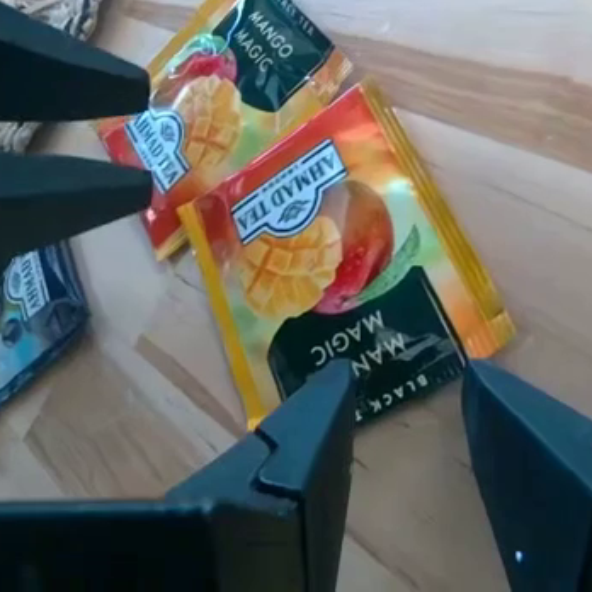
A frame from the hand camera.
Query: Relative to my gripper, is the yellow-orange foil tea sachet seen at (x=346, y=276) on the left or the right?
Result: left
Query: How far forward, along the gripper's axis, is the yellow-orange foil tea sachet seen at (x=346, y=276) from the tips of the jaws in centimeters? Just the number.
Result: 2.2
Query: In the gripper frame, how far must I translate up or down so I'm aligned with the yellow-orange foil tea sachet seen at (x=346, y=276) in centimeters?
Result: up 1.5
